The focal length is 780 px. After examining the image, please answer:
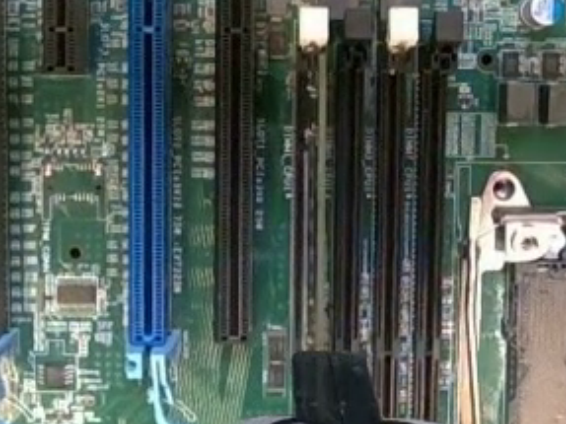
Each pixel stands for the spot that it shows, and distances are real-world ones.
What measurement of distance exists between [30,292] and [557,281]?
0.132 metres

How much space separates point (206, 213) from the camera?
195 mm

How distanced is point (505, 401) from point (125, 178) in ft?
0.367

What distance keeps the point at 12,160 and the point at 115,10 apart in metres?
0.045

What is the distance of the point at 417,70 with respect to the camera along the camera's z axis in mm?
188

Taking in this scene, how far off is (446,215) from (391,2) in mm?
55

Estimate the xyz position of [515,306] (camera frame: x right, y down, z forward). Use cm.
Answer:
(5.9, 2.4, 20.0)

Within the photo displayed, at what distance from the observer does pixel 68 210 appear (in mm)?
193

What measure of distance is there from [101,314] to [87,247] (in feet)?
0.057

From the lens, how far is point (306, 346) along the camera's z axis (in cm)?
19.9

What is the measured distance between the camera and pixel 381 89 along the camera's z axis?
0.188m

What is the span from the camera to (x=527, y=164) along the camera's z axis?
0.196m

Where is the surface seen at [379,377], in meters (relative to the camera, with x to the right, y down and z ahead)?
(0.024, 0.041, 0.200)

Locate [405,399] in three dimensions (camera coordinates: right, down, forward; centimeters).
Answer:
(3.1, 4.7, 20.1)

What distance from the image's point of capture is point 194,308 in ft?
0.650

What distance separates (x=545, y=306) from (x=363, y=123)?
2.59 inches

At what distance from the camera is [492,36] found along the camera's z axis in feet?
0.626

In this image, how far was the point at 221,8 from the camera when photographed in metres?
0.181
